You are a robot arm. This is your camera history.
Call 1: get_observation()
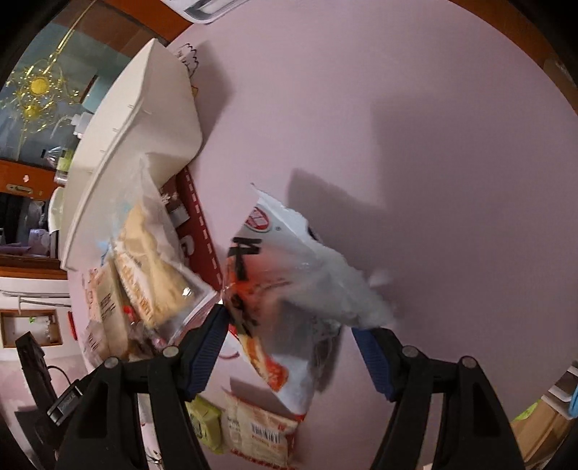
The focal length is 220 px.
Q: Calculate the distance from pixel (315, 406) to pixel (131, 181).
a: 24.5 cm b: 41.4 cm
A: a: 24.5 cm
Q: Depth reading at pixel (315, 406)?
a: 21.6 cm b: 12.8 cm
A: b: 12.8 cm
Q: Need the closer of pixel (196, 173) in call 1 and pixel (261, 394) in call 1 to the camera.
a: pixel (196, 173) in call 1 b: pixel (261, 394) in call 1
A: b: pixel (261, 394) in call 1
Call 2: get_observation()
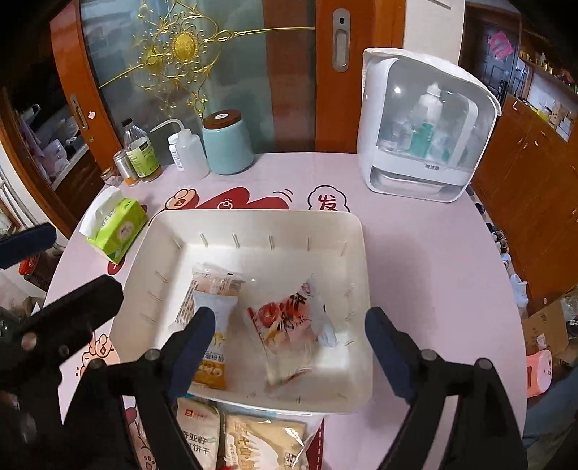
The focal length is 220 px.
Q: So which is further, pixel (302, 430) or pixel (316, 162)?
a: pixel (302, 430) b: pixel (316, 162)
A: b: pixel (316, 162)
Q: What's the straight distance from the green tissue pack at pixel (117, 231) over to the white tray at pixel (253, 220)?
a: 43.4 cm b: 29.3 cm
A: b: 29.3 cm
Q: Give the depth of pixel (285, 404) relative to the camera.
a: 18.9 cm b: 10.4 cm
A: a: 18.9 cm
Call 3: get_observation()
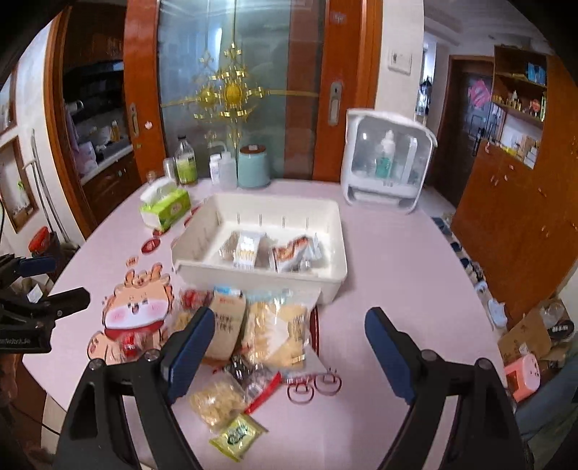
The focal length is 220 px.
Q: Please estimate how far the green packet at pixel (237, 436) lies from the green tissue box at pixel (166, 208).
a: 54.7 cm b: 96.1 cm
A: a: 54.7 cm
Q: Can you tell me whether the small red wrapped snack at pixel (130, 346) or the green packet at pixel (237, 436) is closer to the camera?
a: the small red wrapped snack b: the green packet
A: b: the green packet
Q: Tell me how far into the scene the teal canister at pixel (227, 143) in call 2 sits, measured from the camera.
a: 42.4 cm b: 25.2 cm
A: a: 42.4 cm
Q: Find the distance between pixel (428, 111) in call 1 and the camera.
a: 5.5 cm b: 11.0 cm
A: b: 11.0 cm
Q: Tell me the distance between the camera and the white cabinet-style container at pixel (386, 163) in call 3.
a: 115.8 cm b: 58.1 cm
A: b: 58.1 cm
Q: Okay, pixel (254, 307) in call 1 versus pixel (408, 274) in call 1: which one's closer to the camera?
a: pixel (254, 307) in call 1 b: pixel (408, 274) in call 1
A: a: pixel (254, 307) in call 1
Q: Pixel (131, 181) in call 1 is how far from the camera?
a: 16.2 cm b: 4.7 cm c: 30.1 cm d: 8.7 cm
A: a: 16.2 cm
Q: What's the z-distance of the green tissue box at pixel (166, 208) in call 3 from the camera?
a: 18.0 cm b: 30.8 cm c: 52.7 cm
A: c: 52.7 cm
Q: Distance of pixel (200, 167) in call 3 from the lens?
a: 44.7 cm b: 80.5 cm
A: b: 80.5 cm
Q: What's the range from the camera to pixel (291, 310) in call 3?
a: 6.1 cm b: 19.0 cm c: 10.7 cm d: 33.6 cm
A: d: 33.6 cm
